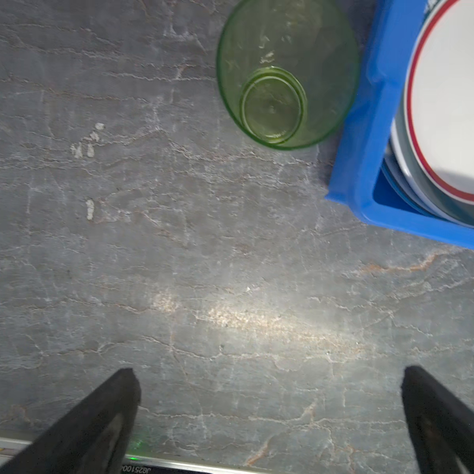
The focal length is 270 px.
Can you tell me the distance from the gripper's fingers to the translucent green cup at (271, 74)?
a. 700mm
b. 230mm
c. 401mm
b
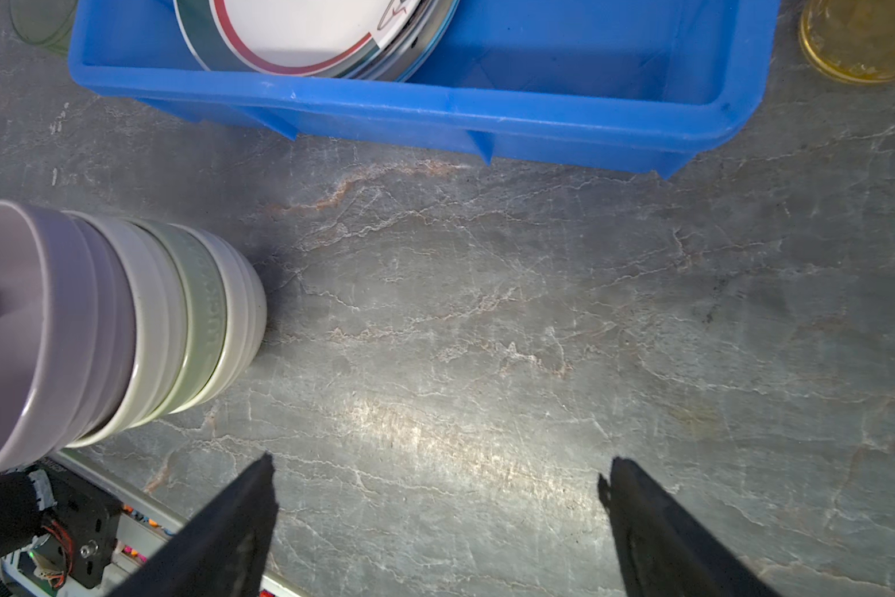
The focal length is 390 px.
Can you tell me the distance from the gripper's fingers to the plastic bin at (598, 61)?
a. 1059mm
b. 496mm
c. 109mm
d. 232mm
d
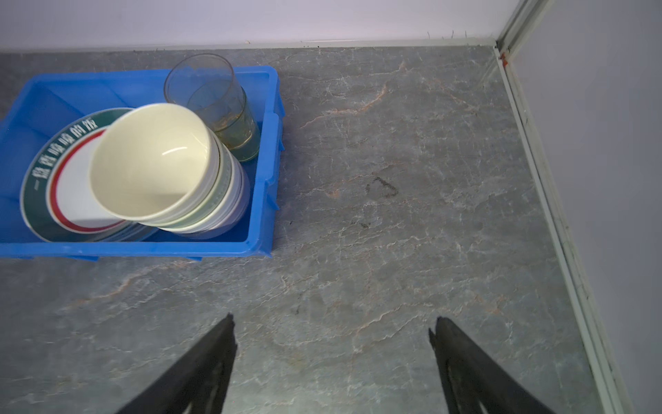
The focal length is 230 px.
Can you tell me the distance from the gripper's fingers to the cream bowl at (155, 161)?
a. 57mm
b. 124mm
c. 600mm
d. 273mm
d
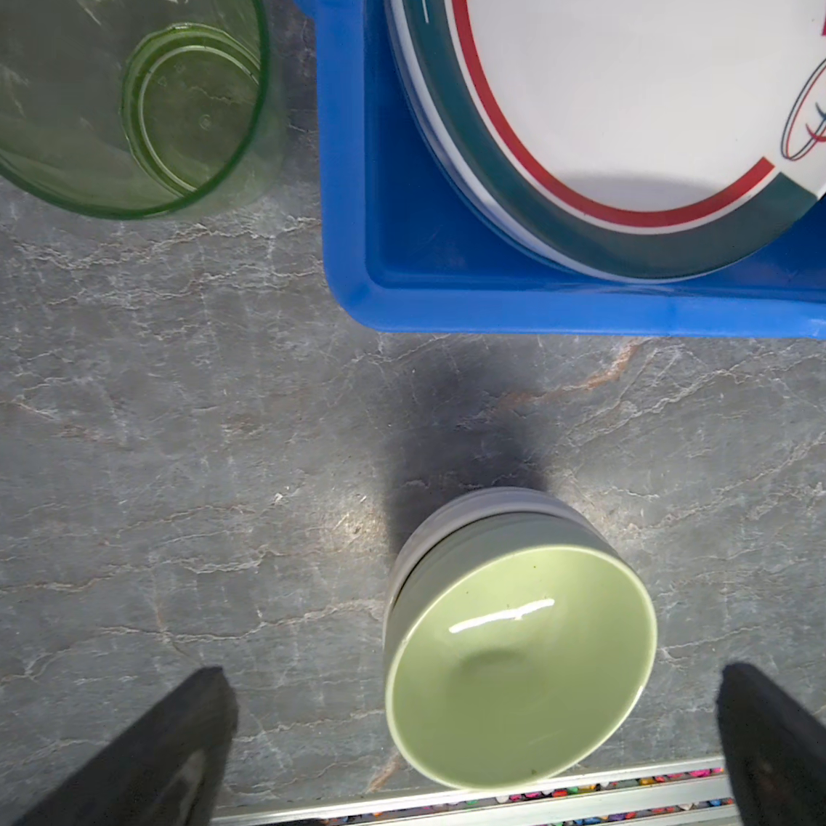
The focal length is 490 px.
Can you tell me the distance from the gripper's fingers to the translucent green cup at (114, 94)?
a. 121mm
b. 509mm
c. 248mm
c
